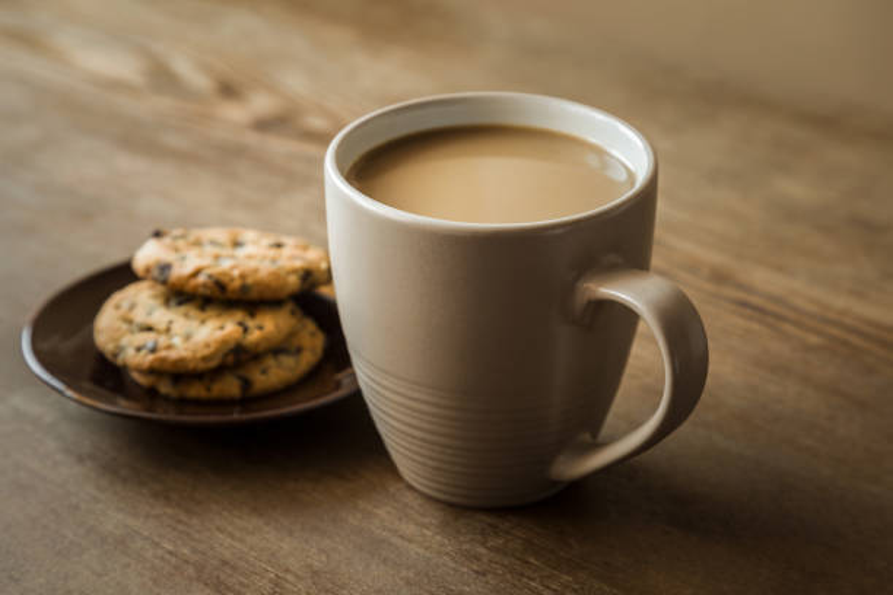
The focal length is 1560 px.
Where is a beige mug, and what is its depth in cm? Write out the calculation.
Location: (505, 317)
Opposite edges: (403, 104), (578, 477)
Size in the image = sqrt((578 - 403)^2 + (477 - 104)^2) = 412 px
True size: about 11.8 cm
Distance from the camera = focal length * true size / size in the image = 1560 * 11.8 / 412 = 44.7 cm
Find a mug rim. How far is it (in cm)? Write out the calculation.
Location: (470, 225)
Opposite edges: (324, 169), (654, 169)
Size in the image = 654 - 324 = 330 px
True size: about 9.2 cm
Distance from the camera = focal length * true size / size in the image = 1560 * 9.2 / 330 = 43.5 cm
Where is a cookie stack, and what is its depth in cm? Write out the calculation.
Location: (216, 312)
Opposite edges: (94, 333), (330, 277)
Size in the image = sqrt((330 - 94)^2 + (333 - 277)^2) = 243 px
True size: about 7.8 cm
Distance from the camera = focal length * true size / size in the image = 1560 * 7.8 / 243 = 50.1 cm
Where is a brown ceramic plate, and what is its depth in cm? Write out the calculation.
Location: (124, 397)
Opposite edges: (22, 344), (355, 388)
Size in the image = sqrt((355 - 22)^2 + (388 - 344)^2) = 336 px
True size: about 11.0 cm
Distance from the camera = focal length * true size / size in the image = 1560 * 11.0 / 336 = 51.1 cm
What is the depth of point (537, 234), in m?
0.42
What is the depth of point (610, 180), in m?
0.47
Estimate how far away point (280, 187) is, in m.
0.67
